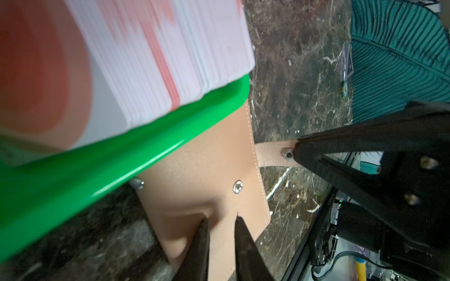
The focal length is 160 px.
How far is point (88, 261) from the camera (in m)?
0.069
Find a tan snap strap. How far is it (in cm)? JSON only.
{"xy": [273, 155], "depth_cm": 11.6}
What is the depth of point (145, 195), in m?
0.072
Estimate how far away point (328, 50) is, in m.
0.255
